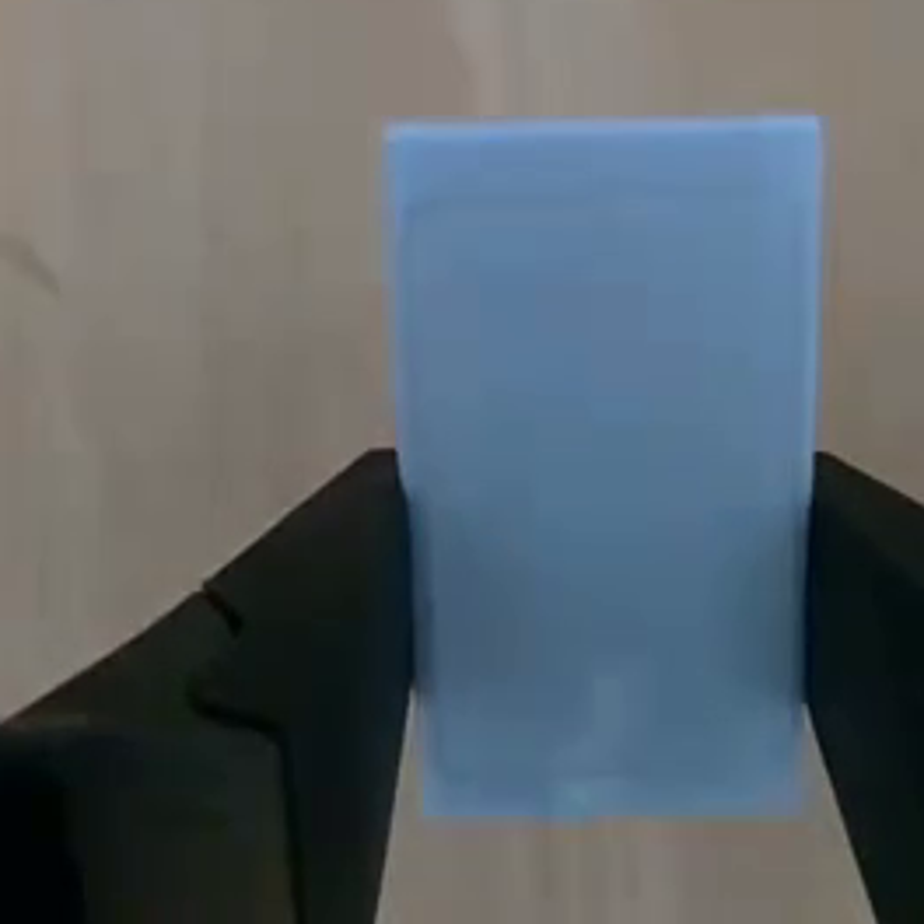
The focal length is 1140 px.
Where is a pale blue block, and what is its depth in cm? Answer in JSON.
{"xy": [600, 243], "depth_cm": 9.0}
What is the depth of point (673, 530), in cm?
9.3
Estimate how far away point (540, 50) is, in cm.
14.4
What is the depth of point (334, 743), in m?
0.07
